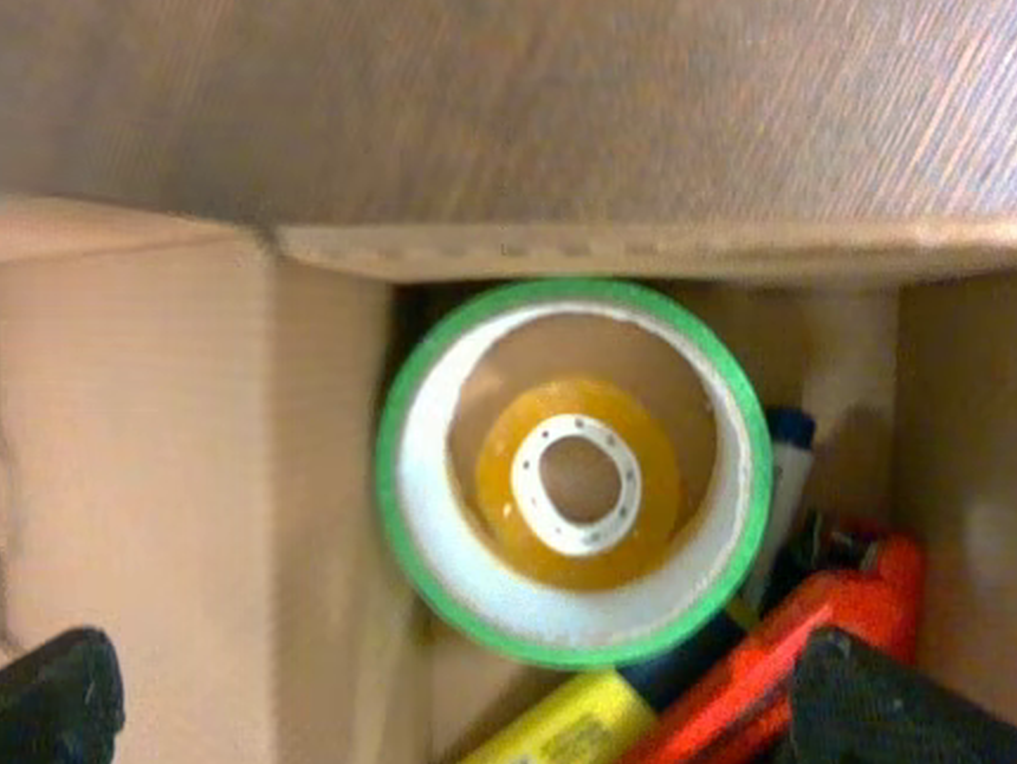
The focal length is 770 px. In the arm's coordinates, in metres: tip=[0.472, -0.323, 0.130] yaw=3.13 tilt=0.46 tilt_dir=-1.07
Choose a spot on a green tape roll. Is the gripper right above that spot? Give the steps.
Green tape roll: pixel (538, 623)
Spot straight below the gripper: (561, 490)
Gap right in the picture ≈ -0.003 m
Gap up in the picture ≈ -0.029 m
Picture right, in the arm's axes = (cos(yaw), sin(yaw)) = (cos(3.13), sin(3.13)) = (-1.000, 0.012)
Picture up, in the arm's axes = (-sin(yaw), cos(yaw)) = (-0.012, -1.000)
Move = gap right × picture right + gap up × picture up = -0.003 × (-1.000, 0.012) + (-0.029) × (-0.012, -1.000) = (0.003, 0.029) m
Target = tip + move = (0.472, -0.323) + (0.003, 0.029) = (0.475, -0.294) m
Distance to move = √(0.003² + 0.029²) = 0.029 m
Lined up (within 0.02 m)? 0.029 ≥ 0.02, so no
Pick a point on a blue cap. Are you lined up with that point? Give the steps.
Blue cap: pixel (788, 422)
Spot straight below the gripper: (561, 490)
Gap right in the picture ≈ 0.059 m
Gap up in the picture ≈ 0.020 m
Picture right, in the arm's axes = (cos(yaw), sin(yaw)) = (cos(3.13), sin(3.13)) = (-1.000, 0.012)
Picture up, in the arm's axes = (-sin(yaw), cos(yaw)) = (-0.012, -1.000)
Move = gap right × picture right + gap up × picture up = 0.059 × (-1.000, 0.012) + 0.020 × (-0.012, -1.000) = (-0.059, -0.019) m
Target = tip + move = (0.472, -0.323) + (-0.059, -0.019) = (0.413, -0.342) m
Distance to move = √((-0.059)² + (-0.019)²) = 0.062 m
Lined up (within 0.02 m)? 0.062 ≥ 0.02, so no
